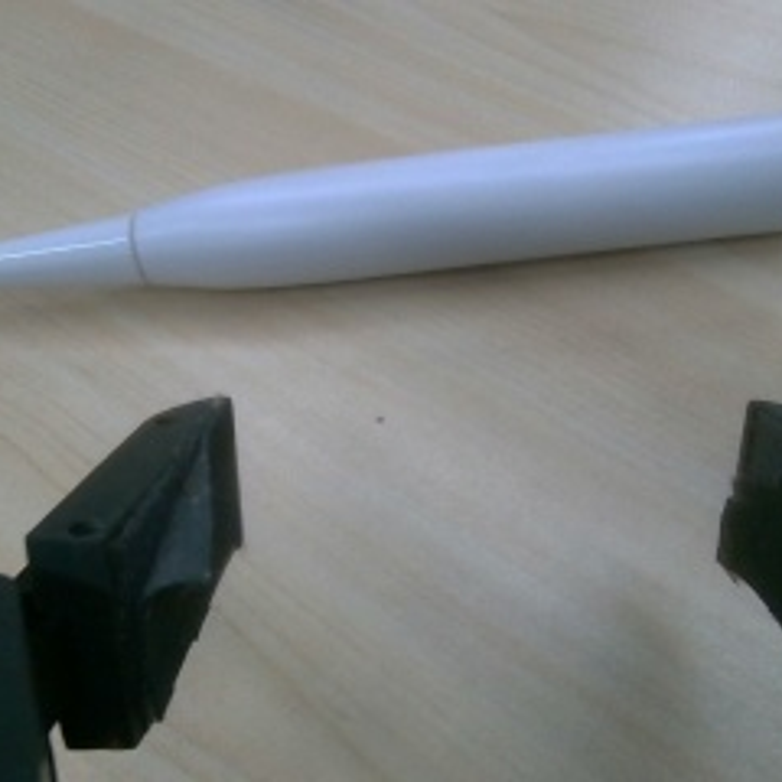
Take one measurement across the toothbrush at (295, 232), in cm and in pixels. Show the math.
Physical span ~ 2.4 cm
Edges: (289, 175), (302, 285)
Span in pixels = sqrt((302 - 289)**2 + (285 - 175)**2) = 111 px
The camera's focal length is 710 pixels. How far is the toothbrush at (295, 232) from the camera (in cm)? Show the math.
Depth = focal length * physical span / span in pixels = 710 * 2.4 / 111 = 15.4 cm
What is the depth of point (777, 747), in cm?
11.8
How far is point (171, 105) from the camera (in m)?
0.201
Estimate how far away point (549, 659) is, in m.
0.126
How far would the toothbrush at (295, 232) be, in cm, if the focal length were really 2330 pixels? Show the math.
Depth = focal length * physical span / span in pixels = 2330 * 2.4 / 111 = 50.4 cm
